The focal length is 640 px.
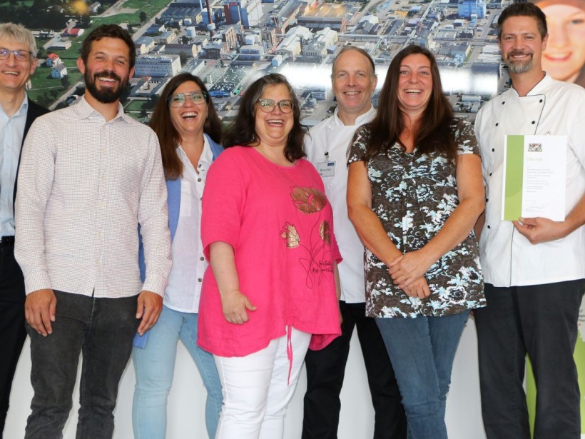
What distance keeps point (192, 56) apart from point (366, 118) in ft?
3.76

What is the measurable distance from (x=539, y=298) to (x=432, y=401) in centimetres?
55

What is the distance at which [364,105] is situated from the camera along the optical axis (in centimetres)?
287

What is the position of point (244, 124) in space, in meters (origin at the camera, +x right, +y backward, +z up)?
(-0.18, -2.47, 0.37)

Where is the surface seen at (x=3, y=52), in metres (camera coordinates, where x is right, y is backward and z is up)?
(-1.17, -2.67, 0.68)

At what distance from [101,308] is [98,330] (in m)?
0.09

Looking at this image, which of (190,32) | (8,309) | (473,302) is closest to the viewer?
(473,302)

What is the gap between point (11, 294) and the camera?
263 centimetres

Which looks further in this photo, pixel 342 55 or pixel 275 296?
pixel 342 55

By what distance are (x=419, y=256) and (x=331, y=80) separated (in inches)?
50.4

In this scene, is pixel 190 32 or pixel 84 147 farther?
pixel 190 32

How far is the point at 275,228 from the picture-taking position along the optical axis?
88.9 inches

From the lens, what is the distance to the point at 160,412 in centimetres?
276

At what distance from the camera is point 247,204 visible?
7.44 ft

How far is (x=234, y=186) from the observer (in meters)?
2.26

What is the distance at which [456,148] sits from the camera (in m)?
2.31

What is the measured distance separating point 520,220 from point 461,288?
1.30 feet

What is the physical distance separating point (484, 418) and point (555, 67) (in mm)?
1626

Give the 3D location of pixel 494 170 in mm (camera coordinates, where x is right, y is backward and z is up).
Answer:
(796, -2464, 191)

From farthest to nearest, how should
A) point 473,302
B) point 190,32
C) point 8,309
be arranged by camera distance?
point 190,32 → point 8,309 → point 473,302

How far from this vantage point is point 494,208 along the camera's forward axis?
2.44 metres

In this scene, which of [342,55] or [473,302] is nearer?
[473,302]

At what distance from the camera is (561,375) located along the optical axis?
7.61 feet
